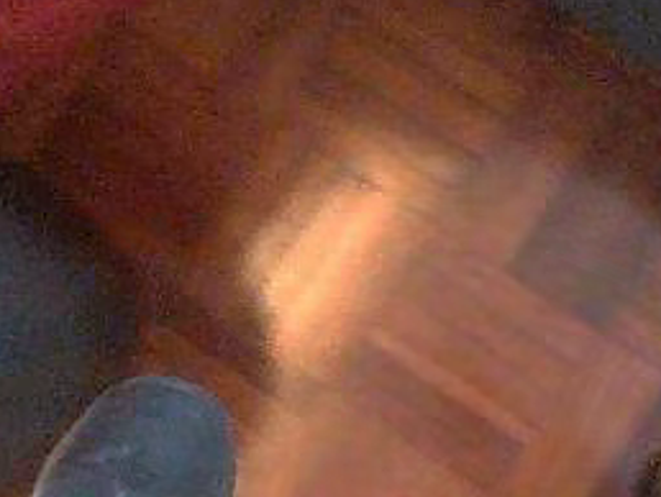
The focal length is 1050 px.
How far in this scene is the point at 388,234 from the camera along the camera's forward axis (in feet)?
2.232

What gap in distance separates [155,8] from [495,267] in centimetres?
28.4

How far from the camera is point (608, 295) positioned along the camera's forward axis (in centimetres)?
66.0

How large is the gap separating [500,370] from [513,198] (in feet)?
0.369

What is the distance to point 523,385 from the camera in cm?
65.5

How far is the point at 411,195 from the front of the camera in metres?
0.683

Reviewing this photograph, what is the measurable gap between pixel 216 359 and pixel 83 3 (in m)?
0.239

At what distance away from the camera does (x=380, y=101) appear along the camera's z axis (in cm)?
69.4

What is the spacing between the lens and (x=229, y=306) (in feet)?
2.240

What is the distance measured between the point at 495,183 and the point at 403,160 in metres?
0.062

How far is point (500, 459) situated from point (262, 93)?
287mm

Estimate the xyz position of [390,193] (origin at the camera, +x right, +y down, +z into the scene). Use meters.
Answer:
(0.039, -0.035, 0.684)

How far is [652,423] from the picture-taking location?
0.643m

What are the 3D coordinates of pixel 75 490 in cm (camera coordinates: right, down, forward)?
(-1.8, 1.7, 7.4)

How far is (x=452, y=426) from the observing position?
656mm

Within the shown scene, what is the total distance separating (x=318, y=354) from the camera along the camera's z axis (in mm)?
672

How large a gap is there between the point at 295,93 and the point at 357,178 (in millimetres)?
70

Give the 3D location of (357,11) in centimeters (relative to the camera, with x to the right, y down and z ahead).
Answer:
(1.7, -15.4, 70.3)
